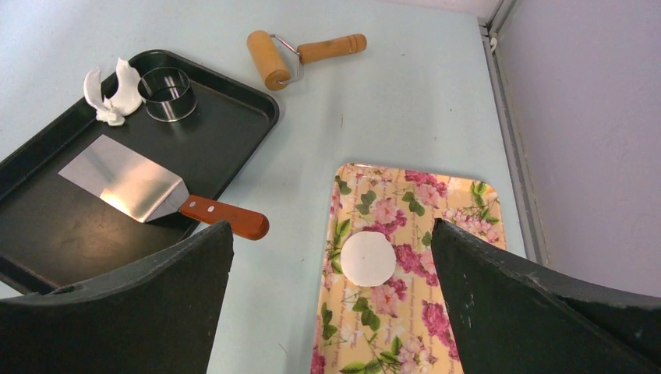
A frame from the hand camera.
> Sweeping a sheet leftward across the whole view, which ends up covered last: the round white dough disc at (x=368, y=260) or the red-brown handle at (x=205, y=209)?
the red-brown handle
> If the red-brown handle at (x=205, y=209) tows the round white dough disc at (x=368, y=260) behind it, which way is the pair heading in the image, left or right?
left
